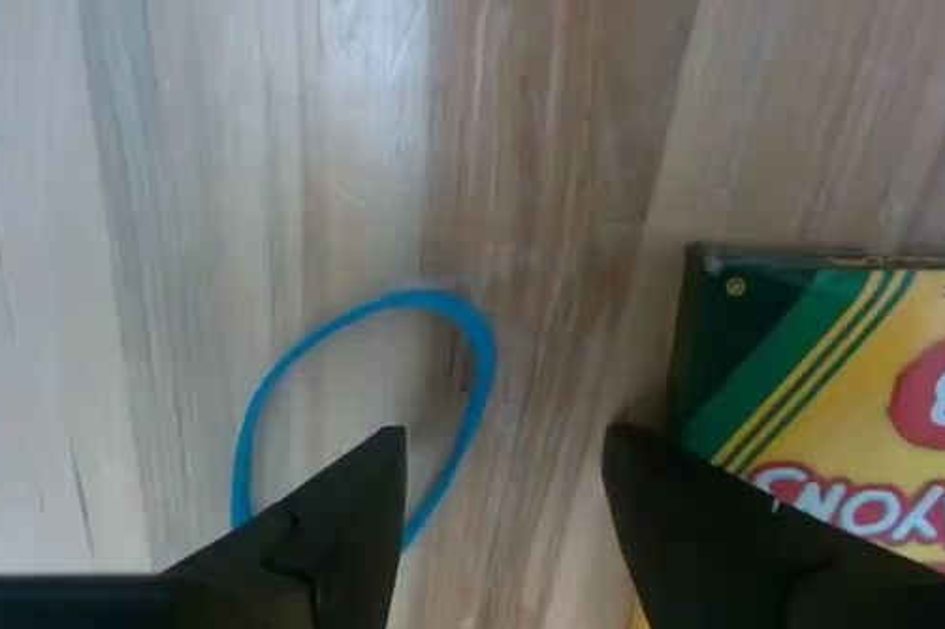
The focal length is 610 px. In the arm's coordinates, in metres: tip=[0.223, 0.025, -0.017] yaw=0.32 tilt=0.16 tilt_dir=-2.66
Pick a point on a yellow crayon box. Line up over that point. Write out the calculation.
Yellow crayon box: pixel (880, 403)
Spot straight below the gripper: (516, 447)
Offset right in the picture ≈ 0.053 m
Offset up in the picture ≈ 0.017 m
Picture right, in the arm's axes = (cos(yaw), sin(yaw)) = (cos(0.32), sin(0.32)) = (0.949, 0.315)
Picture up, in the arm's axes = (-sin(yaw), cos(yaw)) = (-0.315, 0.949)
Move = offset right × picture right + offset up × picture up = 0.053 × (0.949, 0.315) + 0.017 × (-0.315, 0.949) = (0.045, 0.033) m
Goal = tip + move = (0.223, 0.025) + (0.045, 0.033) = (0.268, 0.058) m
Distance to move = √(0.045² + 0.033²) = 0.056 m
Already lined up (within 0.02 m)? 0.056 ≥ 0.02, so no
